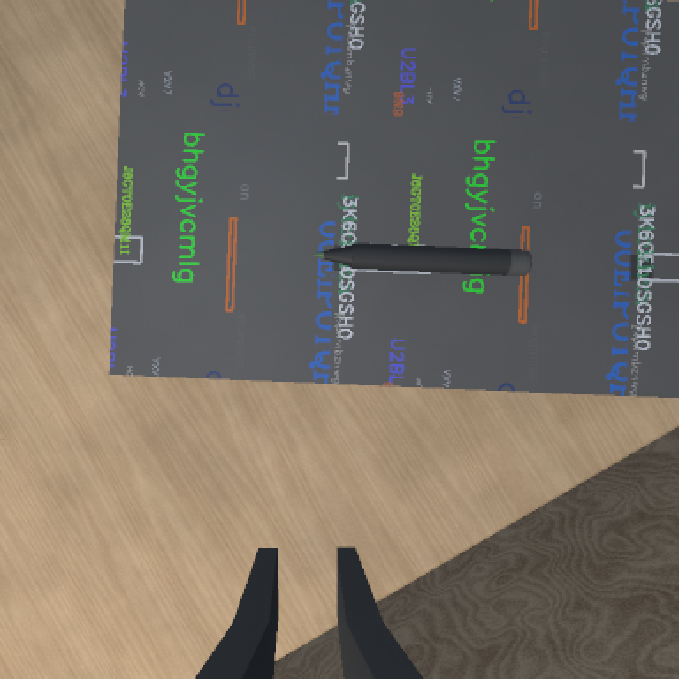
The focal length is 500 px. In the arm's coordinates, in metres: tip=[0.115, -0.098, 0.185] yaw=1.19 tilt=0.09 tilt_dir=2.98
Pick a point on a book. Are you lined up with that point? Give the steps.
Book: at (407, 161)
Where the gripper would land: (311, 452)
Offset right in the picture ≈ 0.042 m
Offset up in the picture ≈ 0.128 m
Picture right, in the arm's axes = (cos(yaw), sin(yaw)) = (cos(1.19), sin(1.19)) = (0.372, 0.928)
Picture up, in the arm's axes = (-sin(yaw), cos(yaw)) = (-0.928, 0.372)
Move = offset right × picture right + offset up × picture up = 0.042 × (0.372, 0.928) + 0.128 × (-0.928, 0.372) = (-0.103, 0.087) m
Target = tip + move = (0.115, -0.098) + (-0.103, 0.087) = (0.012, -0.011) m
Length of the move = √((-0.103)² + 0.087²) = 0.135 m
Lined up (within 0.02 m)? 0.135 ≥ 0.02, so no
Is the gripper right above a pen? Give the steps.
Pen: at (432, 259)
Where the gripper would land: (311, 452)
Offset right in the picture ≈ 0.050 m
Offset up in the picture ≈ 0.085 m
Picture right, in the arm's axes = (cos(yaw), sin(yaw)) = (cos(1.19), sin(1.19)) = (0.372, 0.928)
Picture up, in the arm's axes = (-sin(yaw), cos(yaw)) = (-0.928, 0.372)
Move = offset right × picture right + offset up × picture up = 0.050 × (0.372, 0.928) + 0.085 × (-0.928, 0.372) = (-0.060, 0.078) m
Target = tip + move = (0.115, -0.098) + (-0.060, 0.078) = (0.055, -0.020) m
Length of the move = √((-0.060)² + 0.078²) = 0.098 m
Lined up (within 0.02 m)? 0.098 ≥ 0.02, so no
